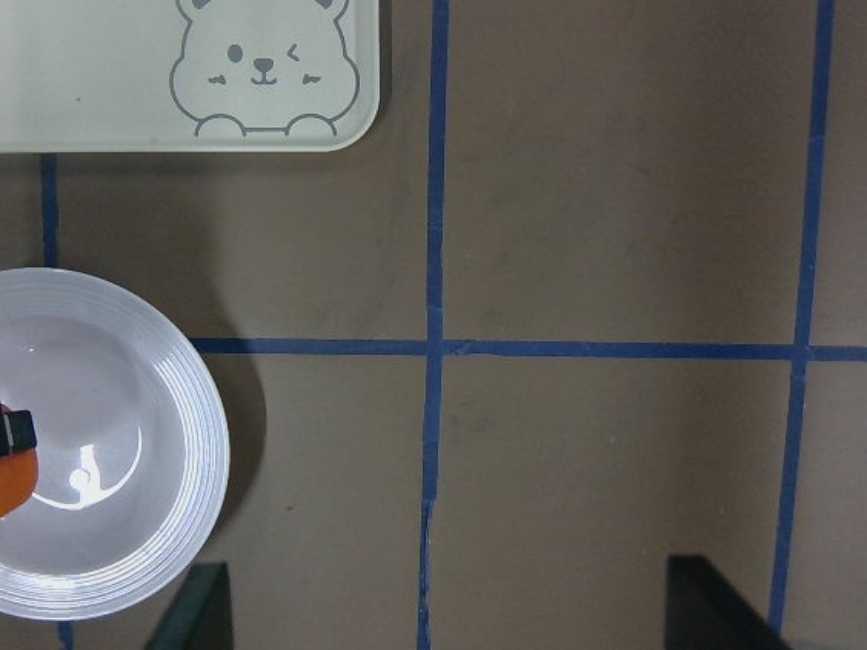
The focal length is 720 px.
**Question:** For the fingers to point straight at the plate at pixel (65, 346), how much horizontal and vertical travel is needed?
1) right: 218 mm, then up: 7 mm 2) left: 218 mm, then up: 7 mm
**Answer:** 2) left: 218 mm, then up: 7 mm

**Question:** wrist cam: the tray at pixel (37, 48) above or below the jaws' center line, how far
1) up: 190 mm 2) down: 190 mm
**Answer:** 1) up: 190 mm

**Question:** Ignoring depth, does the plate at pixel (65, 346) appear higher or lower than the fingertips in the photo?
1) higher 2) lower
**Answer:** 1) higher

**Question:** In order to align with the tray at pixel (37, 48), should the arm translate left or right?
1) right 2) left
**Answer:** 2) left

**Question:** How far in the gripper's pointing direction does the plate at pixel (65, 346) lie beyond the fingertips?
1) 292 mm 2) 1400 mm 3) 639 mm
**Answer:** 1) 292 mm

